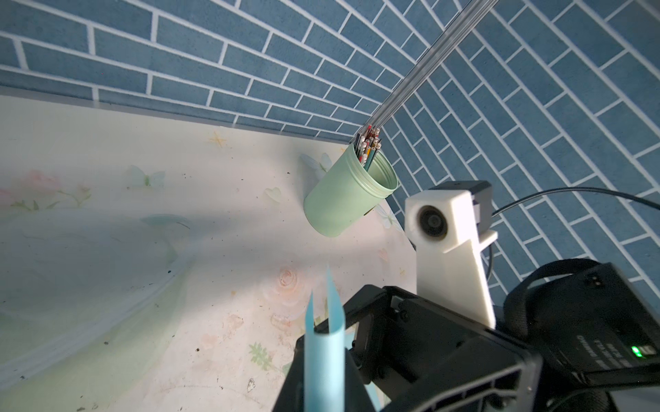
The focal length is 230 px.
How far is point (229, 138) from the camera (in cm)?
43.3
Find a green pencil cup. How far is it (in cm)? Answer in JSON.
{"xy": [351, 189], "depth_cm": 37.9}
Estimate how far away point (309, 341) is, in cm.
7.2
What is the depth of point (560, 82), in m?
0.442
